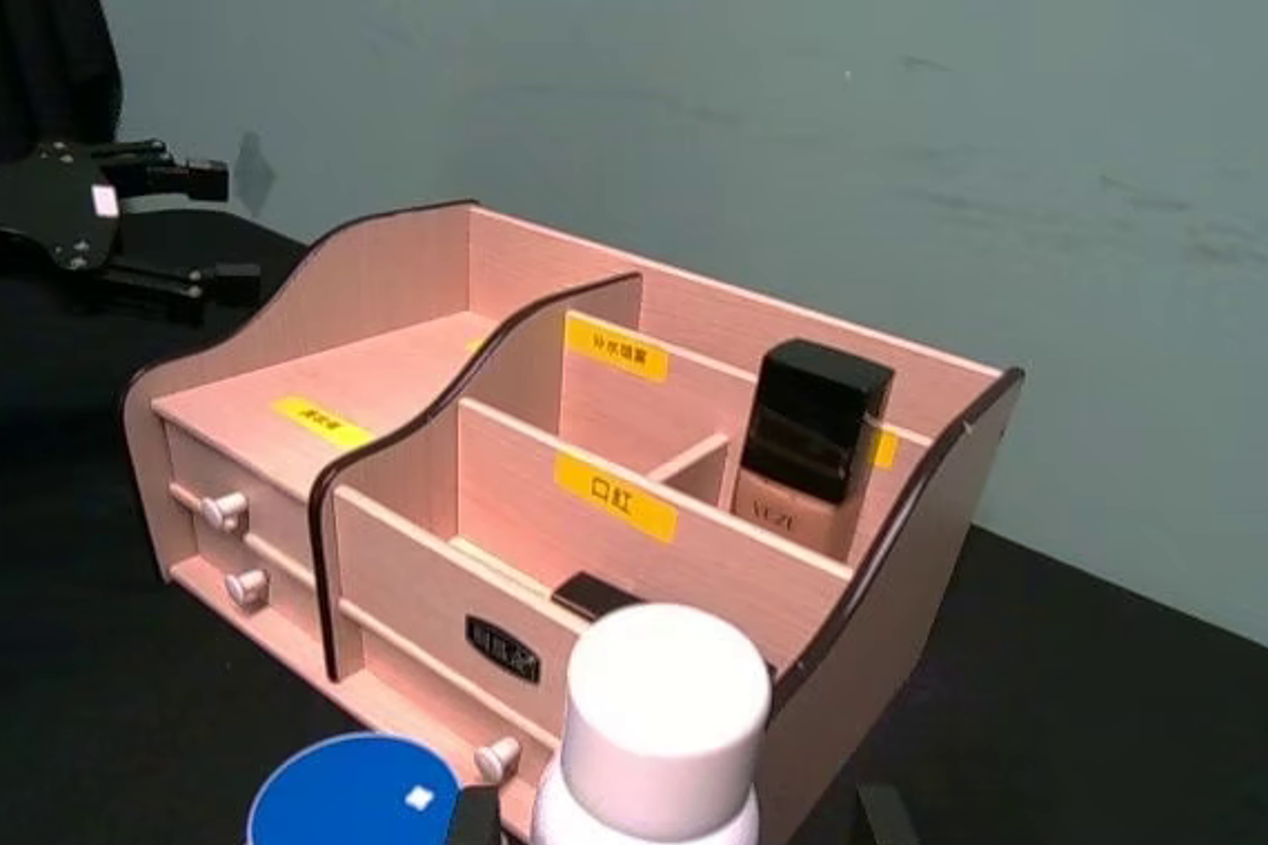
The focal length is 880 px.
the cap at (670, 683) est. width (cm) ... 3.2
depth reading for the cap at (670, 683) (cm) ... 14.5
